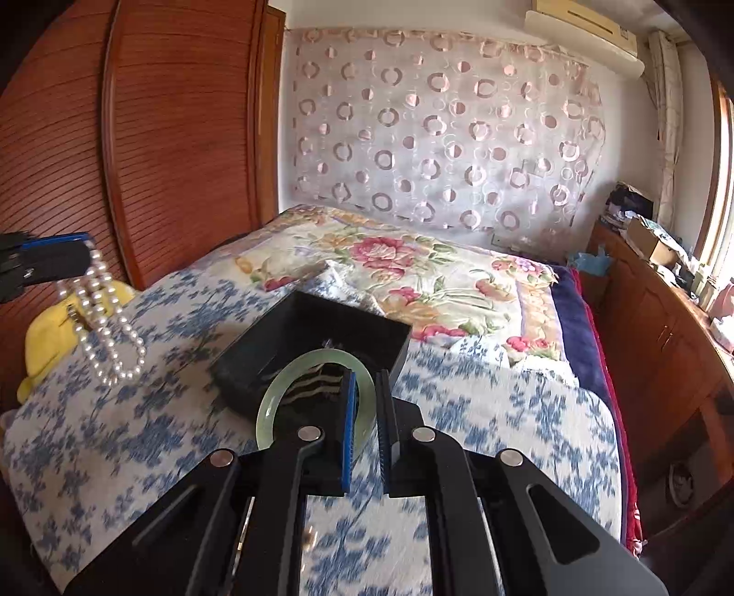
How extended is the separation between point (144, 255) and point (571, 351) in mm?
1439

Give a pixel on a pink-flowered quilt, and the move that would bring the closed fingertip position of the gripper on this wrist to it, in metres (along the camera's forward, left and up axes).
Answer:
[390, 262], offset (0.941, -0.095, 0.217)

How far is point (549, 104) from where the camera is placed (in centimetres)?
115.8

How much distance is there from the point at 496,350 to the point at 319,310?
0.476 m

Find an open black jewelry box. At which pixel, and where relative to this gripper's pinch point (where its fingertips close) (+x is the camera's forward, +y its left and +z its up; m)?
[271, 367], offset (0.133, 0.093, -0.020)

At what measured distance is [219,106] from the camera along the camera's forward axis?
2.591 ft

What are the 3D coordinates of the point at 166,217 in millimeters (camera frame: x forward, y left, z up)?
(780, 705, 325)

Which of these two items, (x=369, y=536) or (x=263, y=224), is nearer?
(x=369, y=536)

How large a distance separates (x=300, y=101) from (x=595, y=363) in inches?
92.86

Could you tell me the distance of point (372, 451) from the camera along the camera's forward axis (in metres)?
0.207

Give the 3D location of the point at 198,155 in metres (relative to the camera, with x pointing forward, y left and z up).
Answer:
(0.817, 0.631, 0.584)

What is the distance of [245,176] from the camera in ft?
3.648

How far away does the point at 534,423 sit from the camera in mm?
224

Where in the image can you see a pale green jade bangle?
(275, 404)

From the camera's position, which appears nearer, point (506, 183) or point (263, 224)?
point (263, 224)

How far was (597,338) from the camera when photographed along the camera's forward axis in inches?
29.98

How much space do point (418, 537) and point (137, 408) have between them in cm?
28.0

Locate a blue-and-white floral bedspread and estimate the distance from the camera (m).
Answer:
[138, 436], 0.180 m

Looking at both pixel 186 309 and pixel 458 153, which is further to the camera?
pixel 458 153

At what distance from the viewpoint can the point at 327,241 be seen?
1.189 meters

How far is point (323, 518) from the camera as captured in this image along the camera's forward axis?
0.159 meters
